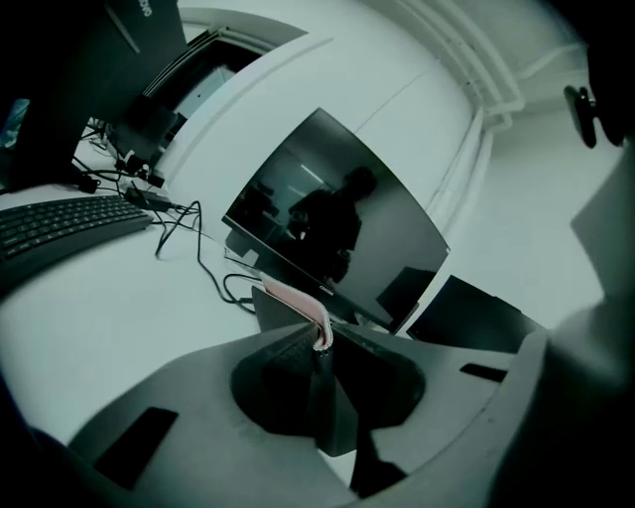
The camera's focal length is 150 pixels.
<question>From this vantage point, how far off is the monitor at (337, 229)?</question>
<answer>~355 mm</answer>
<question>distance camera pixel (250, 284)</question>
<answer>~360 mm</answer>
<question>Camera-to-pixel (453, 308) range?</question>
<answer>~453 mm</answer>
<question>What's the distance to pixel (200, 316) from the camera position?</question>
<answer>~185 mm</answer>
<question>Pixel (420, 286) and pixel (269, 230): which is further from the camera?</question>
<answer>pixel (420, 286)</answer>
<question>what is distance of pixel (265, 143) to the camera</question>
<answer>~459 mm</answer>
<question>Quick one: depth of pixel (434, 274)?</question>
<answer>~444 mm</answer>
